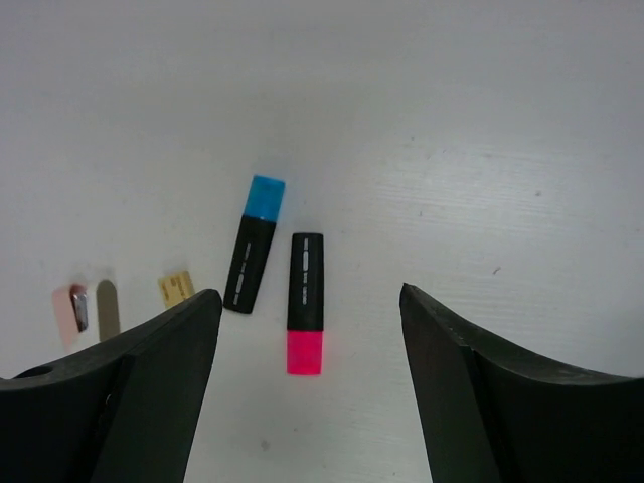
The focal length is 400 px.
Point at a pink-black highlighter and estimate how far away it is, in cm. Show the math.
Location: (305, 321)
Edge pixels: (305, 232), (305, 375)
Apparent size = 375 - 232 = 143 px
Physical size ≈ 10.5 cm
Distance from the camera = focal length * physical size / apparent size = 400 * 10.5 / 143 = 29.4 cm
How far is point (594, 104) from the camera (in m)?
0.291
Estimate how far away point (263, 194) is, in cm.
29.9
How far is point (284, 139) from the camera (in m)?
0.315
